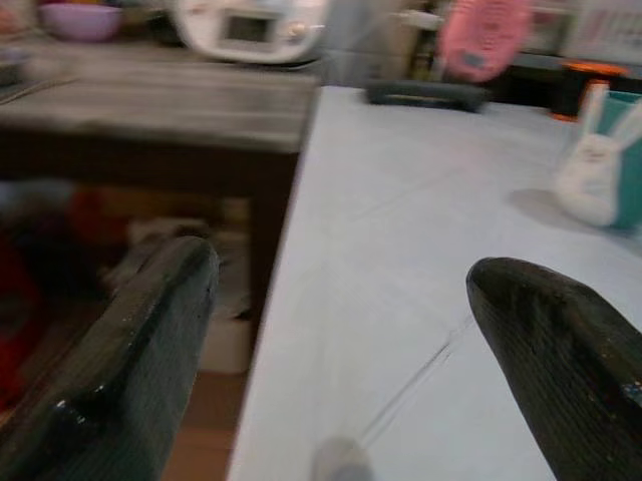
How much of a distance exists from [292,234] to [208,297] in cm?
18.8

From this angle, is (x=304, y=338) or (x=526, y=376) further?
(x=304, y=338)

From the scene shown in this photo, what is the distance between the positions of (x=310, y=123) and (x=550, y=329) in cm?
47.0

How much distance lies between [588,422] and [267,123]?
46.4 cm

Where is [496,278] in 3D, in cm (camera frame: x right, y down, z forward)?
(4.0, 0.9, 9.5)

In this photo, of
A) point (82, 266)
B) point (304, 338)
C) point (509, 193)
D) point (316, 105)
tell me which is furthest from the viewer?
point (82, 266)

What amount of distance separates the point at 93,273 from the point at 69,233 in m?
0.111

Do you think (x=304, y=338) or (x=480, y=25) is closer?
(x=304, y=338)

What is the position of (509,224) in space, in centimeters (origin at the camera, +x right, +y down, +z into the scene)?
(14.5, -1.1, 31.9)

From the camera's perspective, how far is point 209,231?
2.925ft

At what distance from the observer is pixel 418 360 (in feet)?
0.632

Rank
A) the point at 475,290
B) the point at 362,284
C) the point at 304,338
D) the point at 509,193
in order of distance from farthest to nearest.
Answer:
the point at 509,193 → the point at 362,284 → the point at 304,338 → the point at 475,290

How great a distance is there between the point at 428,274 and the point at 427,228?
58 millimetres

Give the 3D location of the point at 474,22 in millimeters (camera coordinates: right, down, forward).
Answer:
(239, -344, 645)

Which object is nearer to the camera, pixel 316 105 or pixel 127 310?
pixel 127 310

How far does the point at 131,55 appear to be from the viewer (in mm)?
781

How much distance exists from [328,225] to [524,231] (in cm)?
15.0

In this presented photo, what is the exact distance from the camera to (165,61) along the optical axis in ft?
2.484

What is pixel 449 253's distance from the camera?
0.905 feet

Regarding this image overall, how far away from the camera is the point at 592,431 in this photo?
0.208 feet

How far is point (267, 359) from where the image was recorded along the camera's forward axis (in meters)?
0.189

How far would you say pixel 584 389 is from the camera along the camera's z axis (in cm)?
6.5

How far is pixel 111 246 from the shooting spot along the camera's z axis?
958mm
